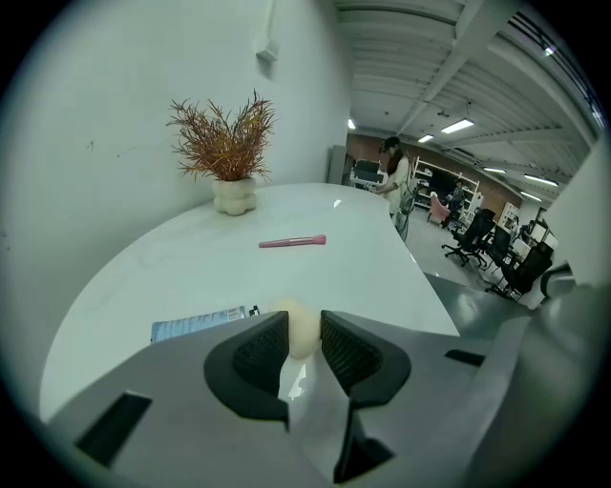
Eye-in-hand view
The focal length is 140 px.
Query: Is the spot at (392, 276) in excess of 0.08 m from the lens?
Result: yes
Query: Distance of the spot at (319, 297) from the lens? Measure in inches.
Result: about 6.3 in
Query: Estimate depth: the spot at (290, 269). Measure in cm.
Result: about 19.5 cm
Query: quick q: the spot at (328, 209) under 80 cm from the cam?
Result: yes
